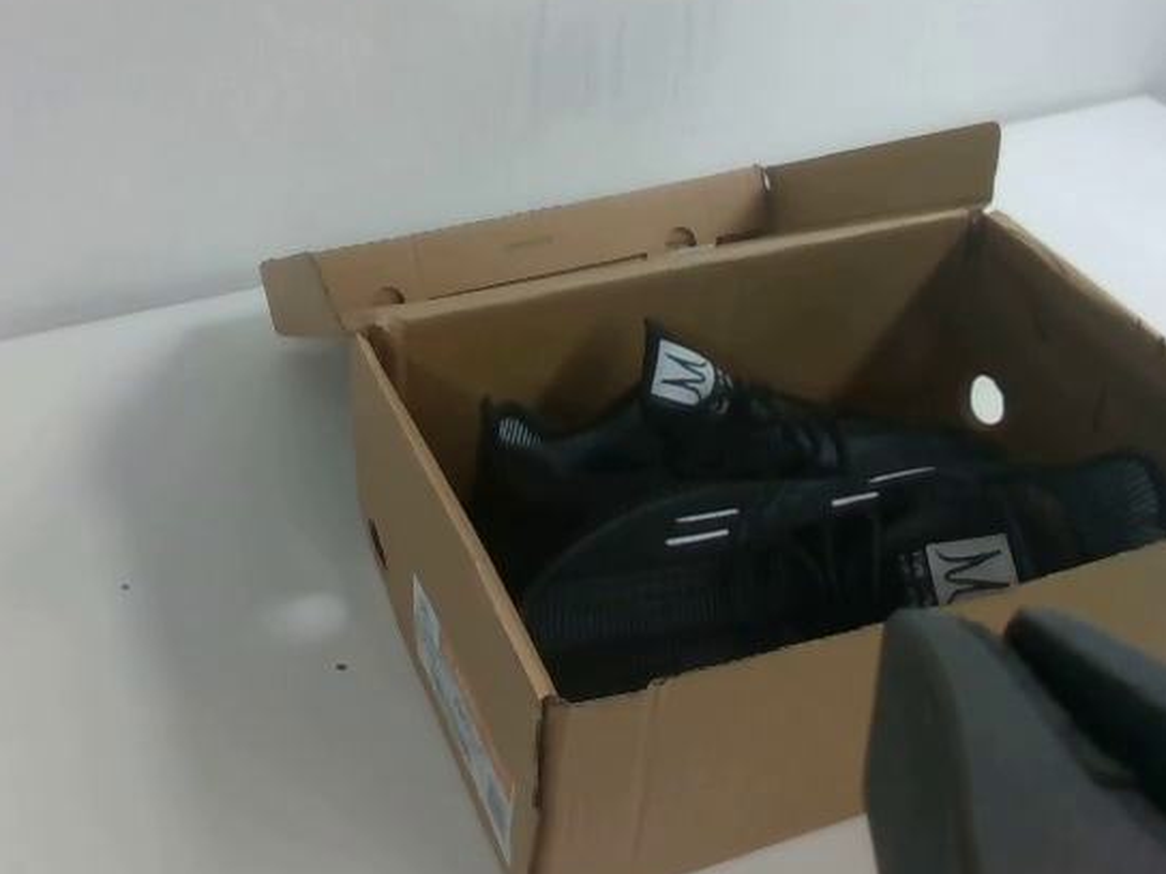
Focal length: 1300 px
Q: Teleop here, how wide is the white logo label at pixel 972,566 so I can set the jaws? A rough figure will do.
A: 0.02 m
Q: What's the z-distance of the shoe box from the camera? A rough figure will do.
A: I'd estimate 0.61 m.
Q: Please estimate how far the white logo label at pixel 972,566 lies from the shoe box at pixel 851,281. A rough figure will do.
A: About 0.20 m.
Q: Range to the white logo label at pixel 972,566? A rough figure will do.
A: About 0.45 m.
